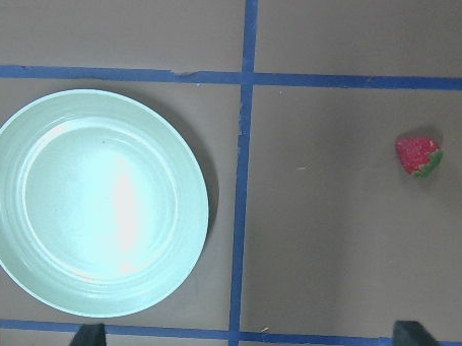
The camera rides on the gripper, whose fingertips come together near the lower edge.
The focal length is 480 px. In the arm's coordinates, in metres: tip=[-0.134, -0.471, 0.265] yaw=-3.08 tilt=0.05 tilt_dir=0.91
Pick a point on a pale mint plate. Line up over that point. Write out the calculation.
Pale mint plate: pixel (94, 203)
Going straight down, the gripper lands at: (243, 189)
Gap right in the image ~ -0.131 m
Gap up in the image ~ -0.010 m
Image right, in the arm's axes = (cos(yaw), sin(yaw)) = (cos(-3.08), sin(-3.08)) = (-0.998, -0.062)
Image up, in the arm's axes = (-sin(yaw), cos(yaw)) = (0.062, -0.998)
Move = gap right * image right + gap up * image up = -0.131 * (-0.998, -0.062) + (-0.010) * (0.062, -0.998) = (0.130, 0.018) m
Target = tip + move = (-0.134, -0.471) + (0.130, 0.018) = (-0.004, -0.453) m
Distance to move = sqrt(0.130**2 + 0.018**2) = 0.131 m
Lined up to begin with (within 0.02 m)? 0.131 >= 0.02, so no
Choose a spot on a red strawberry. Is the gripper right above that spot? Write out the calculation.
Red strawberry: pixel (419, 152)
Going straight down, the gripper lands at: (243, 189)
Gap right in the image ~ 0.137 m
Gap up in the image ~ 0.034 m
Image right, in the arm's axes = (cos(yaw), sin(yaw)) = (cos(-3.08), sin(-3.08)) = (-0.998, -0.062)
Image up, in the arm's axes = (-sin(yaw), cos(yaw)) = (0.062, -0.998)
Move = gap right * image right + gap up * image up = 0.137 * (-0.998, -0.062) + 0.034 * (0.062, -0.998) = (-0.135, -0.042) m
Target = tip + move = (-0.134, -0.471) + (-0.135, -0.042) = (-0.269, -0.513) m
Distance to move = sqrt((-0.135)**2 + (-0.042)**2) = 0.141 m
Lined up (within 0.02 m)? 0.141 >= 0.02, so no
